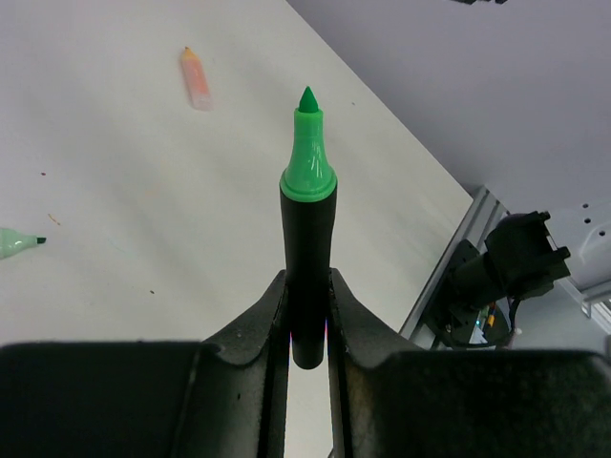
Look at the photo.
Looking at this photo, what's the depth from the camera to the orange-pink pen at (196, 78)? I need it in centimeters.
46.3
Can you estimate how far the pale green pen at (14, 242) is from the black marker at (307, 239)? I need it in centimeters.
26.9
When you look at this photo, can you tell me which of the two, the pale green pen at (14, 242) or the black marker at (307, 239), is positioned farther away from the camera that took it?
pale green pen
